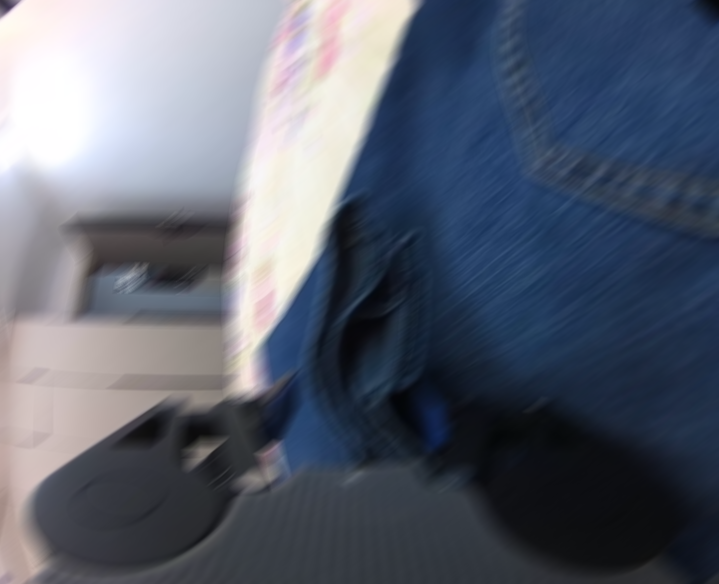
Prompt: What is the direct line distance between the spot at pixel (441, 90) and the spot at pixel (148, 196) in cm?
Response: 277.7

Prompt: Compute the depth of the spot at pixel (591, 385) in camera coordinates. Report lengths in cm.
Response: 7.6

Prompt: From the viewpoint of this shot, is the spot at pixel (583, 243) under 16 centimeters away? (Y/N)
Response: Y

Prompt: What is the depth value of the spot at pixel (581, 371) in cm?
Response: 7.9

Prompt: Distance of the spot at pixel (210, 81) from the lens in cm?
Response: 154.2

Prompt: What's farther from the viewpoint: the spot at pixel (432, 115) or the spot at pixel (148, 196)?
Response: spot at pixel (148, 196)

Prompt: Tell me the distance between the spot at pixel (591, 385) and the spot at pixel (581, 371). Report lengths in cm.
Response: 0.5

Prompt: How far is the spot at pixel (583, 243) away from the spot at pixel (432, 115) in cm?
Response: 9.1

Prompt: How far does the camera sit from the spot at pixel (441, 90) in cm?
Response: 12.3

